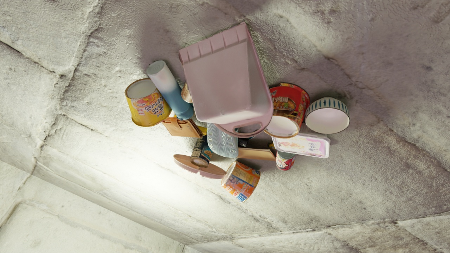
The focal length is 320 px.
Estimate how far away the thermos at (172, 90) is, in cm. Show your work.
Edge pixels: (151, 63), (190, 118)
Real size across the view ≈ 21.3 cm
Size in pixels = √((190 - 151)² + (118 - 63)²) = 67 px
Depth = focal length × real size / size in pixels = 320 × 21.3 / 67 = 101.7 cm
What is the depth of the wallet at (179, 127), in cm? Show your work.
Edge pixels: (162, 121), (202, 135)
Real size across the view ≈ 15.1 cm
Size in pixels = √((202 - 162)² + (135 - 121)²) = 42 px
Depth = focal length × real size / size in pixels = 320 × 15.1 / 42 = 115.0 cm
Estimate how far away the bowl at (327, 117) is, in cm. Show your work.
Edge pixels: (304, 117), (349, 117)
Real size across the view ≈ 12.4 cm
Size in pixels = 349 - 304 = 45 px
Depth = focal length × real size / size in pixels = 320 × 12.4 / 45 = 88.2 cm
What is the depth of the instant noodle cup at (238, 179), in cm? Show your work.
Edge pixels: (258, 171), (240, 201)
Real size across the view ≈ 14.7 cm
Size in pixels = √((258 - 240)² + (201 - 171)²) = 35 px
Depth = focal length × real size / size in pixels = 320 × 14.7 / 35 = 134.4 cm
